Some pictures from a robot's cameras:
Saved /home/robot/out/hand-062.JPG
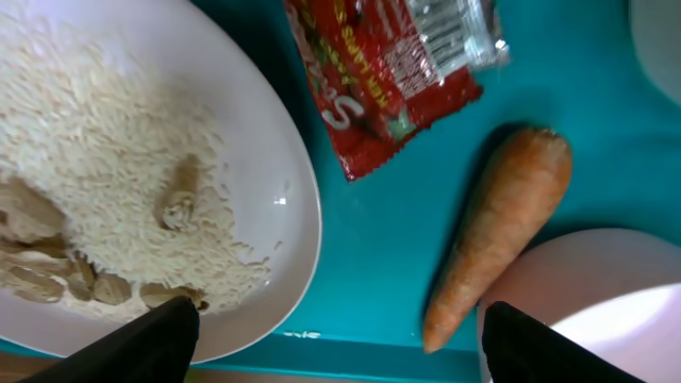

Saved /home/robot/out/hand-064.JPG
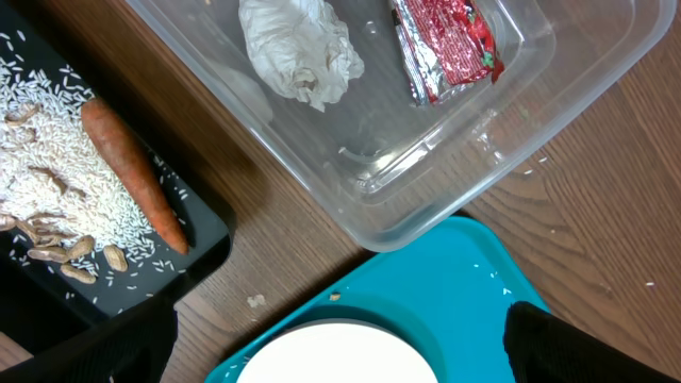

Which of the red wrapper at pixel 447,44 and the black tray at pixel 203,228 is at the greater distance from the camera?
The black tray.

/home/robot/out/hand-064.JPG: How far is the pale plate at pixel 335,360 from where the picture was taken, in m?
Roughly 0.304m.

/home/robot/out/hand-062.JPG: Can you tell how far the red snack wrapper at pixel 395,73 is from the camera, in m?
Roughly 0.114m.

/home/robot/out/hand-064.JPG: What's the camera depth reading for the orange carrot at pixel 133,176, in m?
Roughly 0.243m.

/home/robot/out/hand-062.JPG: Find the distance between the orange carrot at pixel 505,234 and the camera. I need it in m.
Roughly 0.128m.

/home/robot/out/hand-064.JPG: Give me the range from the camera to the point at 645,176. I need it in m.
Roughly 0.284m.

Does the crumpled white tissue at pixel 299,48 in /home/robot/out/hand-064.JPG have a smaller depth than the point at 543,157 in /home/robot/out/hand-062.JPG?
No.

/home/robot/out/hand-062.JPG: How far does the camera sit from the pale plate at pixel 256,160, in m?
Roughly 0.135m.

